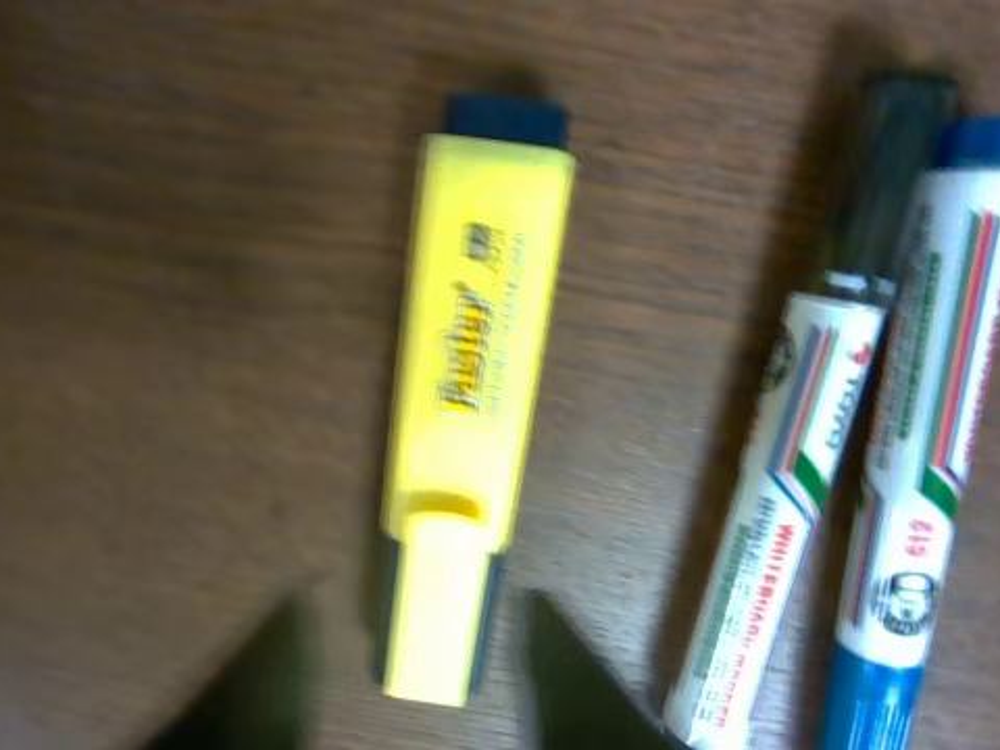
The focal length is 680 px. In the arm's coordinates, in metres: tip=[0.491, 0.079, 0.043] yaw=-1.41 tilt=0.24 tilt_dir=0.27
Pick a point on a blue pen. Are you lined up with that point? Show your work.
Blue pen: at (973, 194)
Spot straight below the gripper: (424, 520)
Error right in the image ≈ 0.092 m
Error up in the image ≈ 0.060 m
Image right, in the arm's axes = (cos(yaw), sin(yaw)) = (cos(-1.41), sin(-1.41)) = (0.160, -0.987)
Image up, in the arm's axes = (-sin(yaw), cos(yaw)) = (0.987, 0.160)
Move = error right × image right + error up × image up = 0.092 × (0.160, -0.987) + 0.060 × (0.987, 0.160) = (0.074, -0.081) m
Target = tip + move = (0.491, 0.079) + (0.074, -0.081) = (0.565, -0.002) m
Length of the move = √(0.074² + (-0.081)²) = 0.110 m
Lined up (within 0.02 m)? 0.110 ≥ 0.02, so no
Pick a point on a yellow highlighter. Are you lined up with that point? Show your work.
Yellow highlighter: at (496, 169)
Spot straight below the gripper: (424, 520)
Error right in the image ≈ 0.011 m
Error up in the image ≈ 0.064 m
Image right, in the arm's axes = (cos(yaw), sin(yaw)) = (cos(-1.41), sin(-1.41)) = (0.160, -0.987)
Image up, in the arm's axes = (-sin(yaw), cos(yaw)) = (0.987, 0.160)
Move = error right × image right + error up × image up = 0.011 × (0.160, -0.987) + 0.064 × (0.987, 0.160) = (0.065, -0.001) m
Target = tip + move = (0.491, 0.079) + (0.065, -0.001) = (0.556, 0.078) m
Length of the move = √(0.065² + (-0.001)²) = 0.065 m
Lined up (within 0.02 m)? 0.065 ≥ 0.02, so no
